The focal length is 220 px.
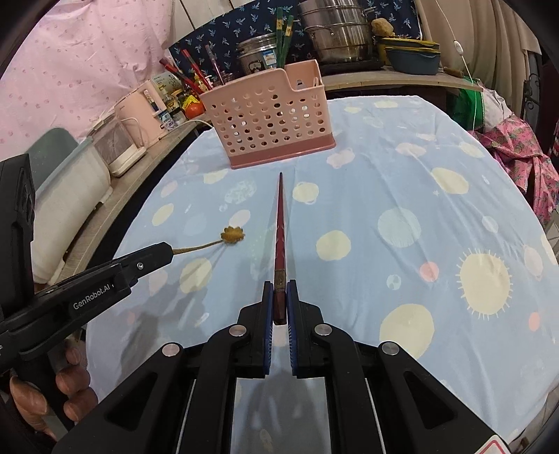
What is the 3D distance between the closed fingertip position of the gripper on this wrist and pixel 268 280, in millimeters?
74

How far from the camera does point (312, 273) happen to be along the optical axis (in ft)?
0.63

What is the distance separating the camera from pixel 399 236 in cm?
18.5

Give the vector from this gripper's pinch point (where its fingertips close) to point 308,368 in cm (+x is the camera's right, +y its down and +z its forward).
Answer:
(0.8, 0.7, -6.8)

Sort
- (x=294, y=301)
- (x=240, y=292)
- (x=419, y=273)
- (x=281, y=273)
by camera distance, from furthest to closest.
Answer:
(x=240, y=292) > (x=419, y=273) > (x=281, y=273) > (x=294, y=301)

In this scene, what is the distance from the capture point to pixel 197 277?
0.754ft

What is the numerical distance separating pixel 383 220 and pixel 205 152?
41.8 centimetres

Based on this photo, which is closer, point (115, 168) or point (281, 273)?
point (281, 273)

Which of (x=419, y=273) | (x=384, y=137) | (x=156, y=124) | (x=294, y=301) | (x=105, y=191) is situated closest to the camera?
(x=294, y=301)

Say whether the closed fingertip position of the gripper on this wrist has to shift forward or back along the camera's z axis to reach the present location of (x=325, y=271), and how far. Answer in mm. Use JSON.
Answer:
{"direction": "forward", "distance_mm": 60}

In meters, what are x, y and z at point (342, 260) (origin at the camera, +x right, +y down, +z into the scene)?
(0.056, 0.024, 0.191)

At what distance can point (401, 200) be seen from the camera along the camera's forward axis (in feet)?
0.69

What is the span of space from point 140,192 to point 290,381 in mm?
538

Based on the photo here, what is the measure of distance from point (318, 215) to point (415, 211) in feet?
0.35

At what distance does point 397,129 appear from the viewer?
1.021 feet

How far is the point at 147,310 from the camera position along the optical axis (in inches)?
8.60

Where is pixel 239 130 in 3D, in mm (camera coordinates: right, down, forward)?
(-65, -163, 309)

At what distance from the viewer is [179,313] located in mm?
205

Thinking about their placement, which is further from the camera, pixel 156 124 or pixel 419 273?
pixel 156 124

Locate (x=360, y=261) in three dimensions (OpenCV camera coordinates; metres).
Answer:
(0.071, 0.024, 0.184)

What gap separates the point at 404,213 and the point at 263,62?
92.5cm

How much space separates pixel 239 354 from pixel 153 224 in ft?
1.14

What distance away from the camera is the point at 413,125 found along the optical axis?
309 millimetres

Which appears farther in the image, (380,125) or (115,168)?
(115,168)

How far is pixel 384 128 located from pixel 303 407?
410 millimetres

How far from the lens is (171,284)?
0.770 feet

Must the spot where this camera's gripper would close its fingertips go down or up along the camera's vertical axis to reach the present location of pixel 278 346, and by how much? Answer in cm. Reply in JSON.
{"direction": "down", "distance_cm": 5.3}
